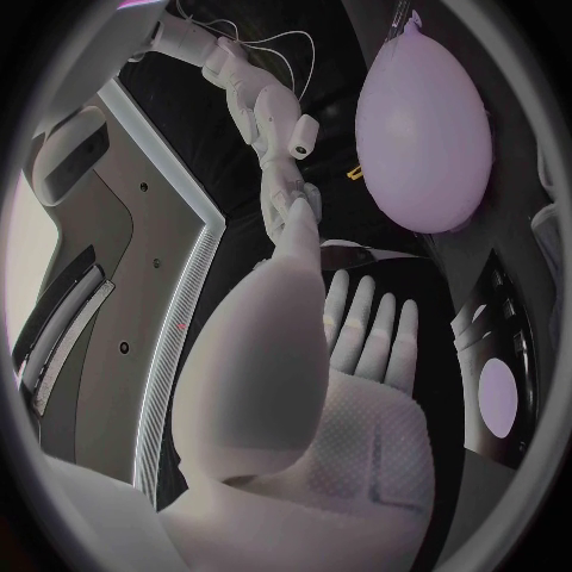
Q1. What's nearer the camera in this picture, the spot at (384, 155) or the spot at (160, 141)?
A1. the spot at (384, 155)

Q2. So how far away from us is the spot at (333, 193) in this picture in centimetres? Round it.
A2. around 96 cm

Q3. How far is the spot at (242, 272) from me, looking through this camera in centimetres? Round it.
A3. around 115 cm

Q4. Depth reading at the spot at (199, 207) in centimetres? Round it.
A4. around 141 cm

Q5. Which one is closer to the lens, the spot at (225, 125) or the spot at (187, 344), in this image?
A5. the spot at (225, 125)

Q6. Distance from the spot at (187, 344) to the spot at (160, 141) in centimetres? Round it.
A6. around 151 cm

